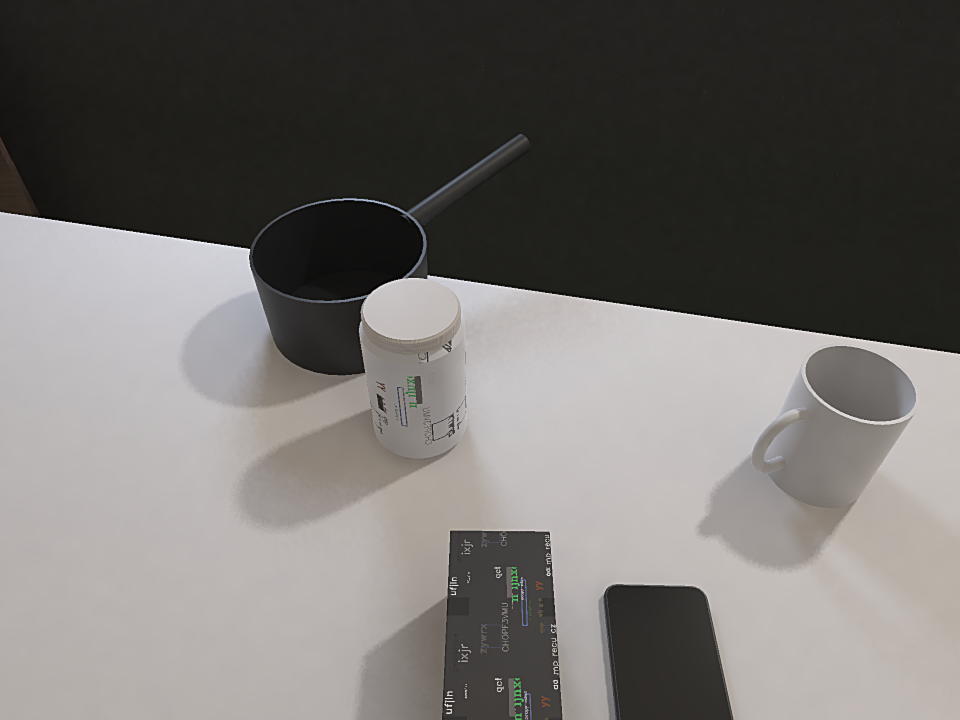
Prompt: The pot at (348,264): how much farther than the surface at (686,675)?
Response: Depth-wise, the pot at (348,264) exceeds the surface at (686,675) by 31.6 cm.

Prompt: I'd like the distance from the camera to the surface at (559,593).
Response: The depth of the surface at (559,593) is 53.5 cm.

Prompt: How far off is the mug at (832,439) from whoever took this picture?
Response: The depth at the mug at (832,439) is 53.7 cm.

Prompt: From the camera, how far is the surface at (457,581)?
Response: By my estimate, the surface at (457,581) is 44.8 cm from the camera.

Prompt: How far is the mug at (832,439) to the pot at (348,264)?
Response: Straight-line distance, the mug at (832,439) to the pot at (348,264): 52.0 cm.

